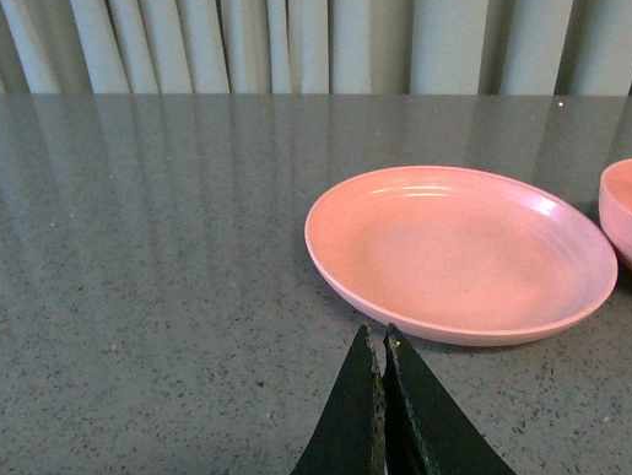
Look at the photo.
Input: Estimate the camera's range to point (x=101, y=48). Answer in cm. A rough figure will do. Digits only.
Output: 64
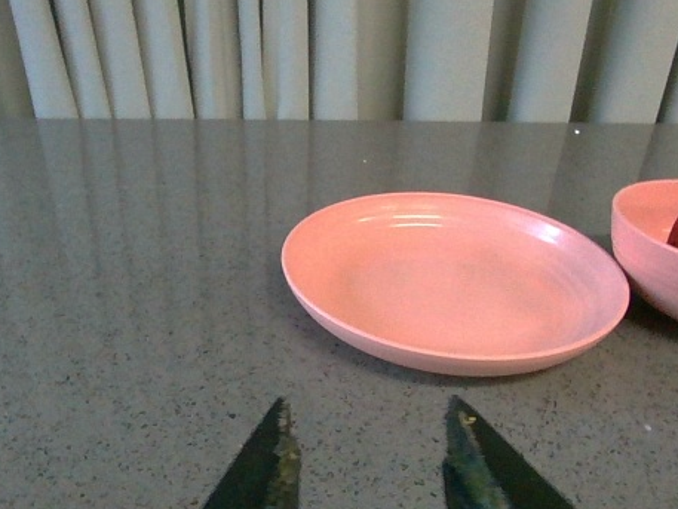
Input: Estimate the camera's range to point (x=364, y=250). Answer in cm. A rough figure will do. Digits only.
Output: 40
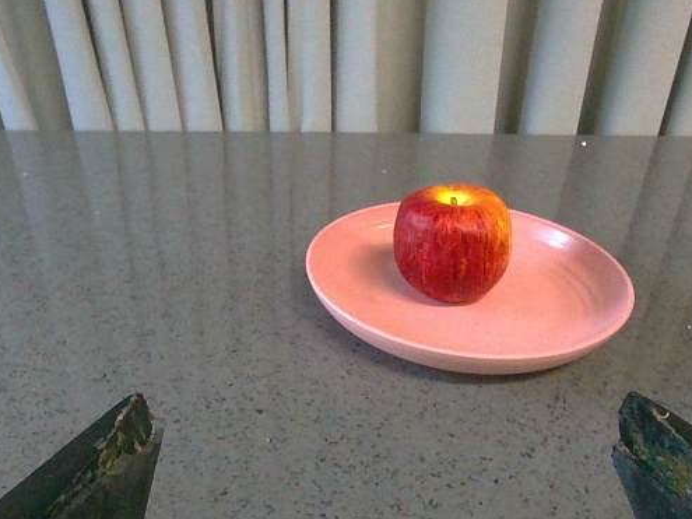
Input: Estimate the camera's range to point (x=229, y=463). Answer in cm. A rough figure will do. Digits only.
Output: 23
